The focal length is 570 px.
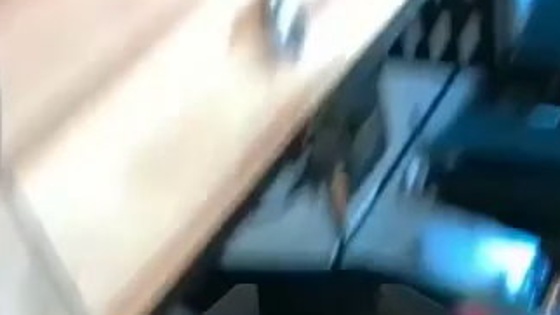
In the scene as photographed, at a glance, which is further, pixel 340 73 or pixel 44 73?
pixel 340 73

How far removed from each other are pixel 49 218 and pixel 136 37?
0.11 meters

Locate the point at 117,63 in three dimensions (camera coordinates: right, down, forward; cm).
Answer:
(-8.7, -5.0, 30.6)

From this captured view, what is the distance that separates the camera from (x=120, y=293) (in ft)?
1.09

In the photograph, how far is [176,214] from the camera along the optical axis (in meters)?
0.36

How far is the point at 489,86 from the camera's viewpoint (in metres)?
0.84

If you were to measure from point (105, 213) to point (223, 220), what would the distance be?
10.4cm

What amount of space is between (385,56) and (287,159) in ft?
0.61

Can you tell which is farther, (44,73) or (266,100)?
(266,100)

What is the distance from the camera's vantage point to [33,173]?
0.27 metres

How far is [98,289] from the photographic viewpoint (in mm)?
318

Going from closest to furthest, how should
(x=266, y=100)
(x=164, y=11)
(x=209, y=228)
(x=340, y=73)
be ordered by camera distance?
1. (x=164, y=11)
2. (x=209, y=228)
3. (x=266, y=100)
4. (x=340, y=73)

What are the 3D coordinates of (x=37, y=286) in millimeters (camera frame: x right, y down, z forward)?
(-127, 67, 285)

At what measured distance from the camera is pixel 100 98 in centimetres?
29.9

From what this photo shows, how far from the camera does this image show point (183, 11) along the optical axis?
0.34 m

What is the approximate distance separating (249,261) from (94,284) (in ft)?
0.47

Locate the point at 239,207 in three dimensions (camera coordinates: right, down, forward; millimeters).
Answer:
(-30, 38, 412)

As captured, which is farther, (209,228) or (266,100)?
(266,100)

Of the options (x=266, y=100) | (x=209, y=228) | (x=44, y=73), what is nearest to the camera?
(x=44, y=73)

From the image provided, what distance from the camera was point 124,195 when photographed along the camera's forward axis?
0.32 m

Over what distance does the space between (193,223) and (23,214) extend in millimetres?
126

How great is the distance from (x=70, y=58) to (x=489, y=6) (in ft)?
2.04

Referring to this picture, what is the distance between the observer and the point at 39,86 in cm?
27.0
